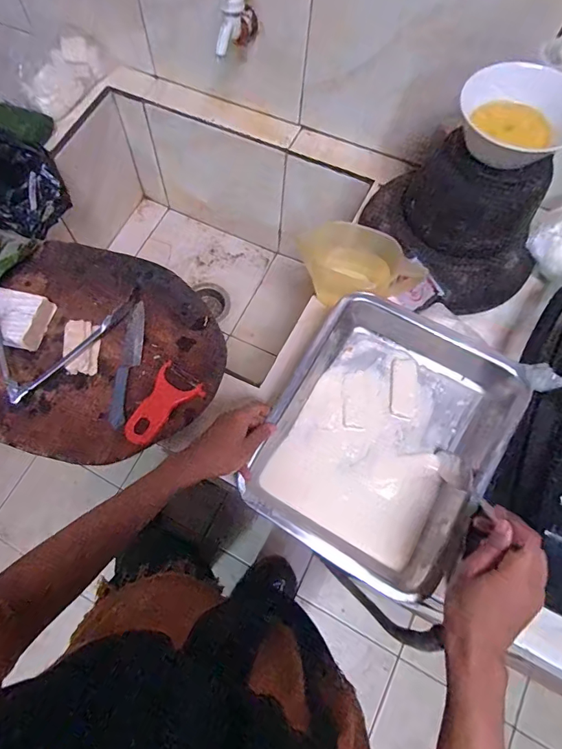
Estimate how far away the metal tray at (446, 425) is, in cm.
50.8
